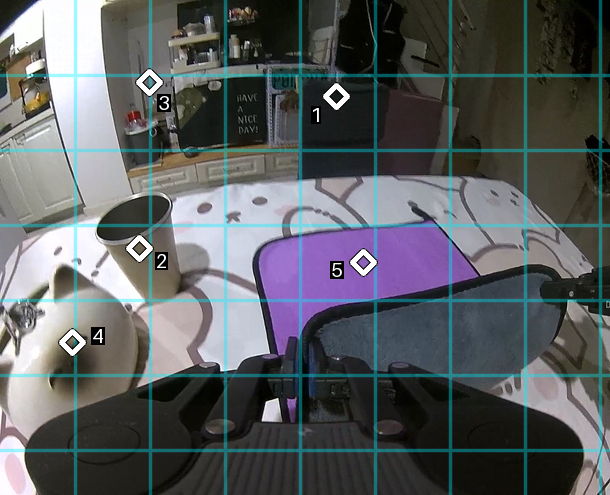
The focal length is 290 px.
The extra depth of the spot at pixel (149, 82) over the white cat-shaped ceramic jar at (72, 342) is 140.3 cm.
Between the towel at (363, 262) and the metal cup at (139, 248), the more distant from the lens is the towel.
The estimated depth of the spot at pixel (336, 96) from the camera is 89.7 cm.
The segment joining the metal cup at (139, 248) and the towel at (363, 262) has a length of 25.4 cm.
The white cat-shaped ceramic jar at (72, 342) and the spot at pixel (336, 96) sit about 107.7 cm from each other.
